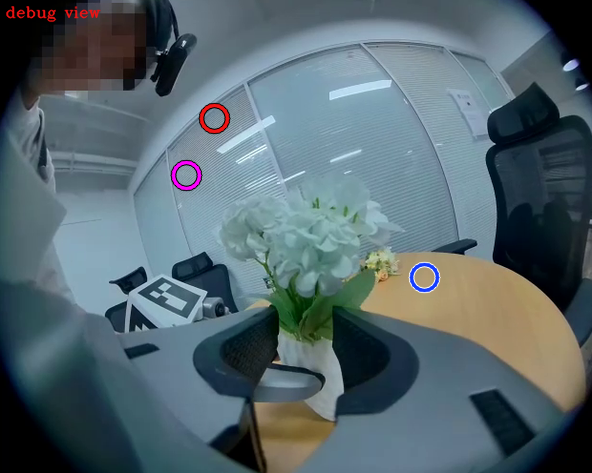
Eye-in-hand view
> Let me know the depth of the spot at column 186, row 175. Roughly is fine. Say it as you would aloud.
One hundred twelve centimetres
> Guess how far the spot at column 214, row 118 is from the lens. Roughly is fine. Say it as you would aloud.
Ninety-seven centimetres
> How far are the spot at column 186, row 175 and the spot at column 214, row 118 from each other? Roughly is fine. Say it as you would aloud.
Fifty-nine centimetres
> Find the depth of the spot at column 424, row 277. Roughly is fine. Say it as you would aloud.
Thirty-six centimetres
